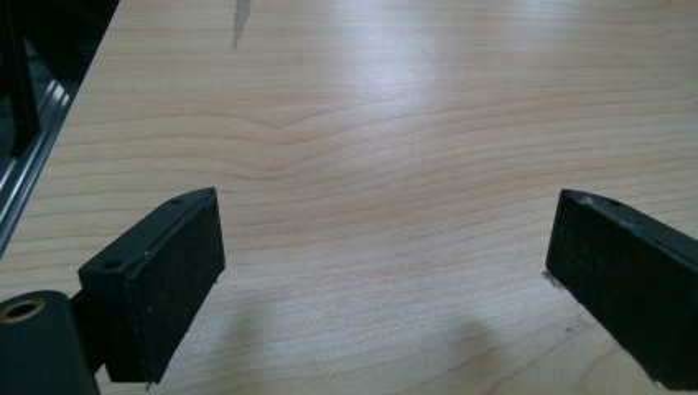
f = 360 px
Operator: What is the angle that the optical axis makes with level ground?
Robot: 54°
